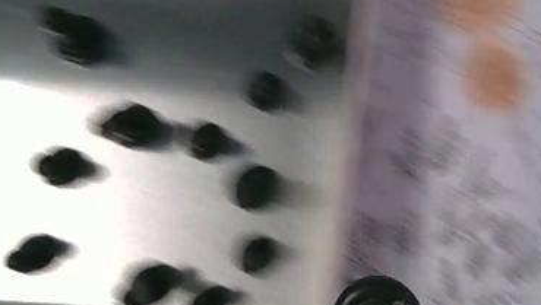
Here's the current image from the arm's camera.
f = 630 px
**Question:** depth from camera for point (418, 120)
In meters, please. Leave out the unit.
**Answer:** 0.261

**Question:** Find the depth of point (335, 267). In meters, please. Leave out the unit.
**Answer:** 0.254

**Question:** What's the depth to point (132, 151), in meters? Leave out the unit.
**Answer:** 0.261

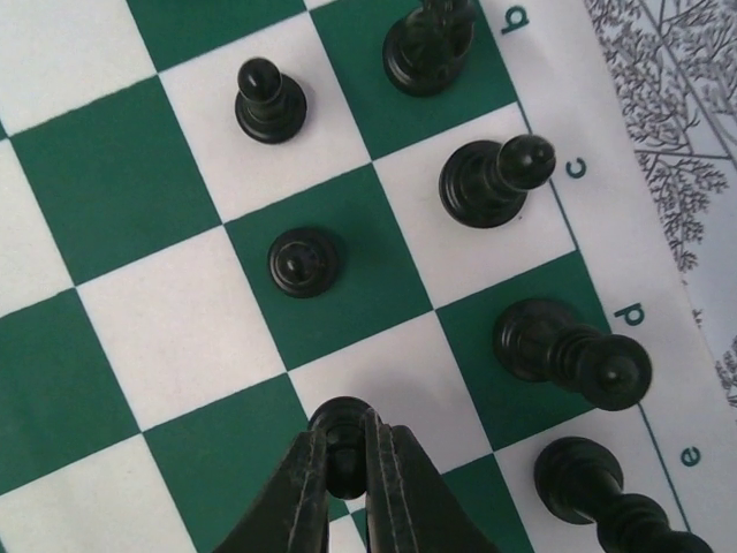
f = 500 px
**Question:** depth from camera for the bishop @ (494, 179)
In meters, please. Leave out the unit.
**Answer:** 0.094

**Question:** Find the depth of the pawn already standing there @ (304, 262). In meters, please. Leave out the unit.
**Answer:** 0.091

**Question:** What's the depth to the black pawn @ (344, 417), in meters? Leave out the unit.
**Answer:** 0.103

